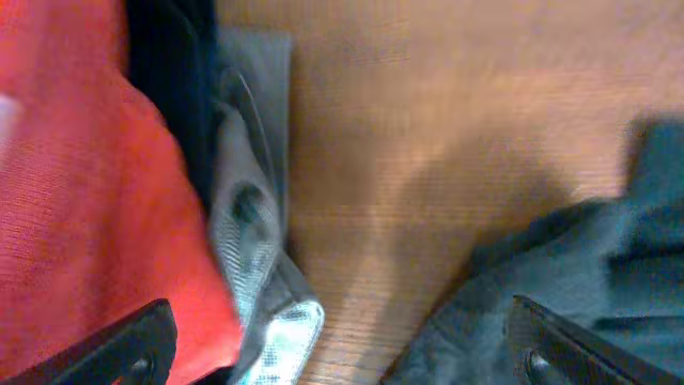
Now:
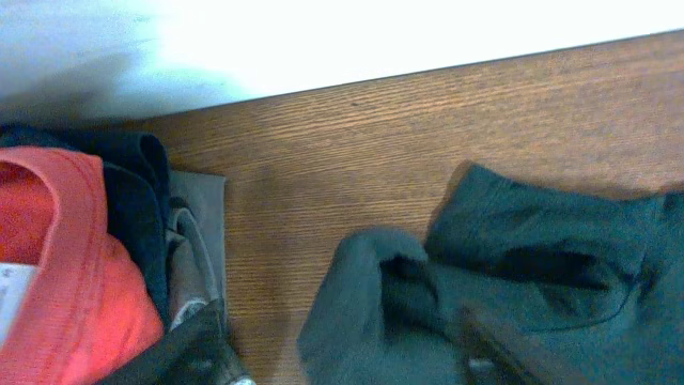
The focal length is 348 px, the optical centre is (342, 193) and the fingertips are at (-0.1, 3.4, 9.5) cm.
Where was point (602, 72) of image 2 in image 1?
out of view
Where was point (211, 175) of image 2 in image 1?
[273, 33]
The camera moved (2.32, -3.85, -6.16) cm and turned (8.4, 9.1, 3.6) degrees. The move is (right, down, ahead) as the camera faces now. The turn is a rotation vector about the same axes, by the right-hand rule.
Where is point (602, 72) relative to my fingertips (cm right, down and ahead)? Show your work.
Same point in image 1: out of view, so can't triangulate
Depth ≈ 21.4 cm
Right of the camera ≈ 16.2 cm
Down from the camera ≈ -7.6 cm
Offset = (right, down, depth) - fingertips = (16.2, -7.6, 21.4) - (-0.1, 3.4, 9.5) = (16.3, -11.0, 11.9) cm
If I closed now, would that point be between the fingertips? no
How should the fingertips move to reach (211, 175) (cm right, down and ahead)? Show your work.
Same point in image 1: (273, 33)
Lens distortion: small
Without the rotation = (273, 33) rotated by (-8.4, -9.1, -3.6) degrees = (210, 92)
Disparity in y = 92 - 175 = -83 px
Pixels from centre = 92 - 193 = -101 px
Depth = (focal length × move down - pixels from centre × move ahead) / disparity = (348 × (-3.85) - (-101) × (-6.16)) / (-83) = (-1339.8 - 622.16) / (-83) = -1961.96 / (-83) = 23.6 cm
Right of the camera = (x - centre x) × depth / focal length = (211 - 342) × 23.6 / 348 = -8.9 cm
Down from the camera = (y - centre y) × depth / focal length = (175 - 193) × 23.6 / 348 = -1.2 cm
Offset = (right, down, depth) - fingertips = (-8.9, -1.2, 23.6) - (-0.1, 3.4, 9.5) = (-8.8, -4.6, 14.1) cm
If I closed now, would that point be between the fingertips? no
